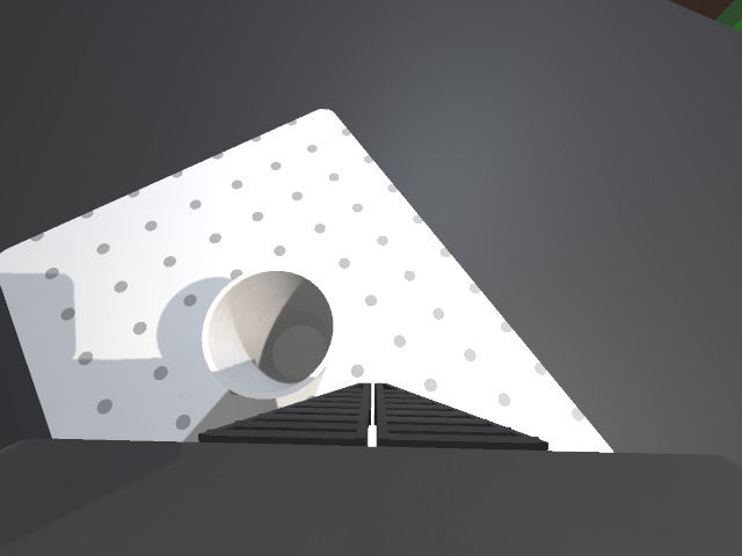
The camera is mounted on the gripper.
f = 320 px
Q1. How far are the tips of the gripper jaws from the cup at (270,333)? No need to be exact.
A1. 153 mm

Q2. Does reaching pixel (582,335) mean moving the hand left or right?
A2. right

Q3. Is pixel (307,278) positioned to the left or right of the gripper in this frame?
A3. left

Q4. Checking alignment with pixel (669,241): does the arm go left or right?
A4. right

